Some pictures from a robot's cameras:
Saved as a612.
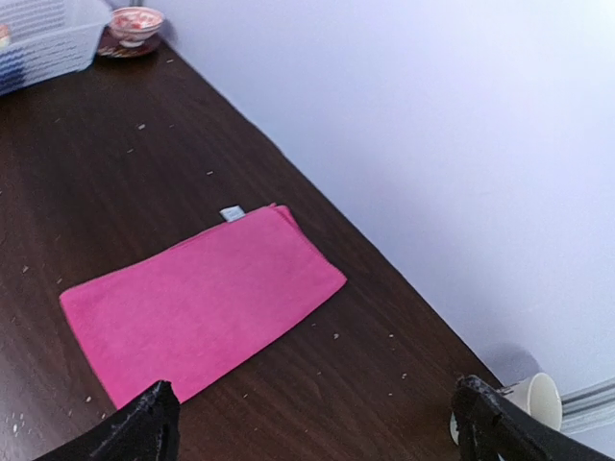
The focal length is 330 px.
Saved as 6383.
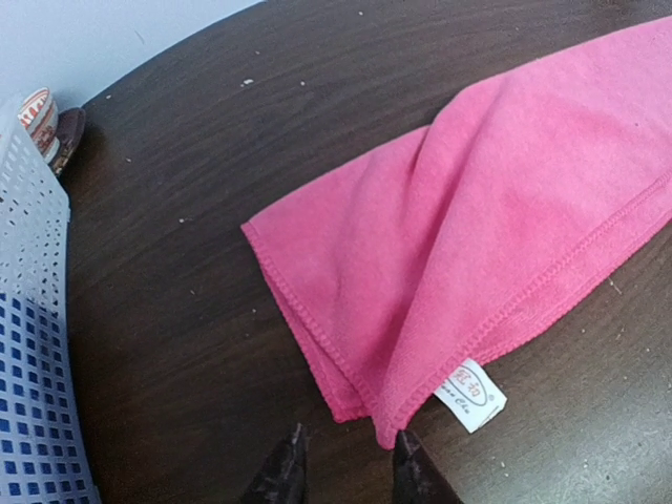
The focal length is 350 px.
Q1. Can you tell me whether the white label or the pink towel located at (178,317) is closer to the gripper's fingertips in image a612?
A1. the pink towel

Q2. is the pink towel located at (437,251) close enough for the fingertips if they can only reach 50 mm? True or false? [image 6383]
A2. false

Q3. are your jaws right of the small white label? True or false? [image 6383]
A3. false

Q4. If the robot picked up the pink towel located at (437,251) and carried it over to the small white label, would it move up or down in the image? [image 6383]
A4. down

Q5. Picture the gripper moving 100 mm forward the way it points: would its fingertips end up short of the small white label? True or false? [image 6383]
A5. false

